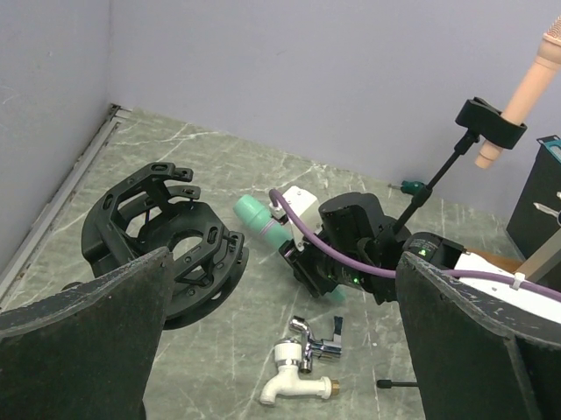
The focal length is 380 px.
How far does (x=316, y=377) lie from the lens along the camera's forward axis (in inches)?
20.99

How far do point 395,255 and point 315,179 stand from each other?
16.96 inches

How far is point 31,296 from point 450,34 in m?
0.798

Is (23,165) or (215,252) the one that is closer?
(215,252)

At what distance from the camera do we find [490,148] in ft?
1.909

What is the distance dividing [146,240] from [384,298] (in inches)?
10.84

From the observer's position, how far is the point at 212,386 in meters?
0.485

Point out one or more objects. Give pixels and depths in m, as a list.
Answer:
- microphone (255, 219): 0.650 m

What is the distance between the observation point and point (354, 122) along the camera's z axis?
2.733 feet

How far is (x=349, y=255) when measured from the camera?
0.447m

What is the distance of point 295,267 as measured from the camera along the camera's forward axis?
1.780ft

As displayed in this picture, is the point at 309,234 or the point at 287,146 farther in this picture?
the point at 287,146

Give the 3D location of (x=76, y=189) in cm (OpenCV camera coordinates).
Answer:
(-33.6, -3.4, 64.2)

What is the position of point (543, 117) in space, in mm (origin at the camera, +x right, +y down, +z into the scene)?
(574, -202, 792)

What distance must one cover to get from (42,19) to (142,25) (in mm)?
259

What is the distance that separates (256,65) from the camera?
0.759 metres

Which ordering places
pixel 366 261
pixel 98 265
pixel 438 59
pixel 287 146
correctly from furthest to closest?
1. pixel 287 146
2. pixel 438 59
3. pixel 366 261
4. pixel 98 265

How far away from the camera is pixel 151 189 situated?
0.842ft
